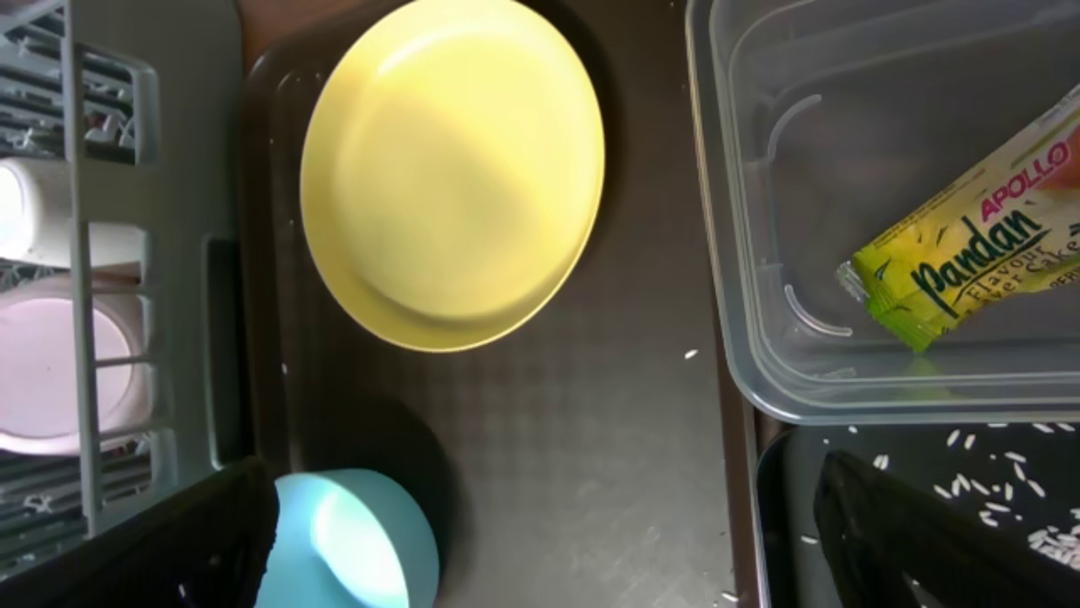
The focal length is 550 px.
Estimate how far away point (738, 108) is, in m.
0.239
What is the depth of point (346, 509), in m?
0.336
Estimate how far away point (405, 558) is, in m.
0.280
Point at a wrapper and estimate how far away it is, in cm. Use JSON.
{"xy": [969, 220], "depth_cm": 19.5}
